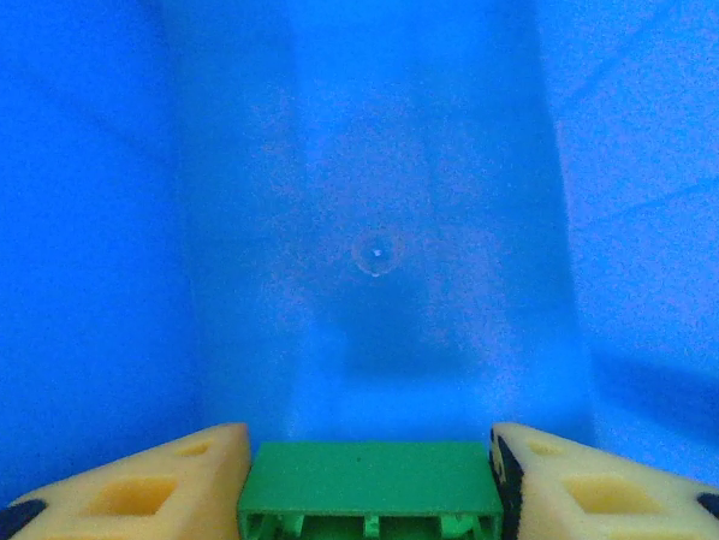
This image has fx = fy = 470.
1. From the camera's point of view, is the containers at (379, 162) or the green lego at (369, 496) farther away?
The containers
2. Which has the larger distance to the camera, the spot at pixel (219, 476) or the spot at pixel (558, 302)?
The spot at pixel (558, 302)
3. How far off is the spot at pixel (546, 460) from whoever took this picture? Report lengths in metres.
0.073 m
4. The spot at pixel (631, 396) further away than the spot at pixel (37, 419)?
Yes
5. Estimate the true distance between the containers at (379, 162) and the green lego at (369, 496). Report lengths in metres.
0.106 m
6. How far away does the spot at pixel (60, 478) sit from the point where this was shot? Report lengths in metres.
0.087 m
